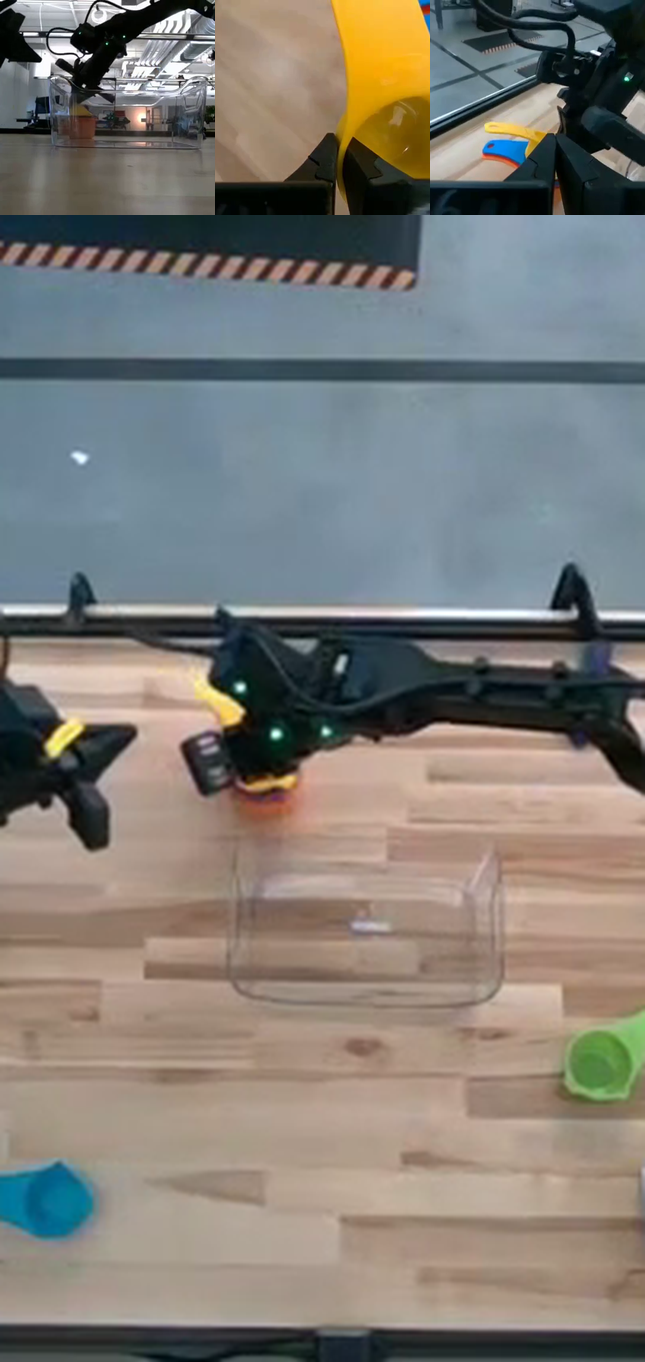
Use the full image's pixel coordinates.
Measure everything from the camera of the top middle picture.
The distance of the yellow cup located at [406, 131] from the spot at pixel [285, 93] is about 14.1 cm.
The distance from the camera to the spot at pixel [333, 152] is 7.9 cm.
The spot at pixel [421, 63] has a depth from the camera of 10.1 cm.
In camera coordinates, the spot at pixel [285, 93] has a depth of 22.5 cm.
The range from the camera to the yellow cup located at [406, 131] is 12.8 cm.
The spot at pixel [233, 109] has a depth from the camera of 25.8 cm.
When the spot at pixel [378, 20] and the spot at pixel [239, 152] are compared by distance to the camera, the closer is the spot at pixel [378, 20].
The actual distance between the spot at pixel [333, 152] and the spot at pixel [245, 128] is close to 19.9 cm.
